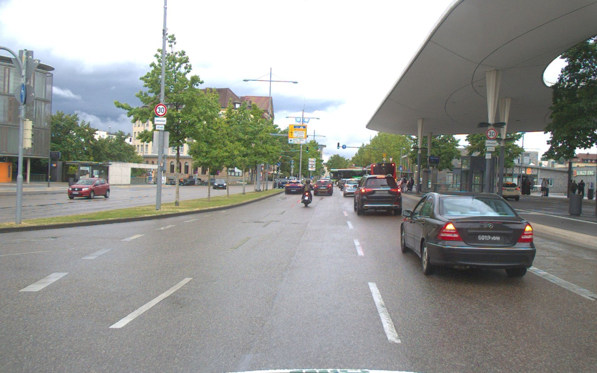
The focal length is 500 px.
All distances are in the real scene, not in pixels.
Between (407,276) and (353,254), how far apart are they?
2.74 m

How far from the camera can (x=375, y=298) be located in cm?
698

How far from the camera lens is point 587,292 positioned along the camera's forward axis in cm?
745

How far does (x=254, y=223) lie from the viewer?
1885 cm

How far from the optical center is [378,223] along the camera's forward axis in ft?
61.7

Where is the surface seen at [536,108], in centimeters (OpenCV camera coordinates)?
(1814, -559, 3905)

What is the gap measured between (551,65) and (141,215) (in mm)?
22748

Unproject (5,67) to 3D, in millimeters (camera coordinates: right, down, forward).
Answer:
(-33786, -12498, 56845)

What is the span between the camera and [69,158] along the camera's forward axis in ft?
248

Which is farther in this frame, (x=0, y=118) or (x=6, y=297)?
(x=0, y=118)

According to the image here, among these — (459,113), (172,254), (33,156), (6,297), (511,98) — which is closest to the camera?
(6,297)

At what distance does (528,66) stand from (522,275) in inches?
862

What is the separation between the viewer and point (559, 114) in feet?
75.6

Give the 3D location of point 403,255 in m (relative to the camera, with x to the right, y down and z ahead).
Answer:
(2.21, 1.51, 11.09)

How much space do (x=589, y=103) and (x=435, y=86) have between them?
12118 millimetres

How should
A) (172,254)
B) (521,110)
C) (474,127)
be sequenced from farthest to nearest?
1. (474,127)
2. (521,110)
3. (172,254)

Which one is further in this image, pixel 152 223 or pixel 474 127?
pixel 474 127

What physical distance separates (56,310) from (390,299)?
4288mm

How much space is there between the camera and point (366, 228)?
17.0 meters

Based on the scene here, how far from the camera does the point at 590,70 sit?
24.2m

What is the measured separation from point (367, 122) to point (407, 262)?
52.6 metres

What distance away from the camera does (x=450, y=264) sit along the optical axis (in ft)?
25.2

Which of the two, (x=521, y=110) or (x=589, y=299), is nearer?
(x=589, y=299)
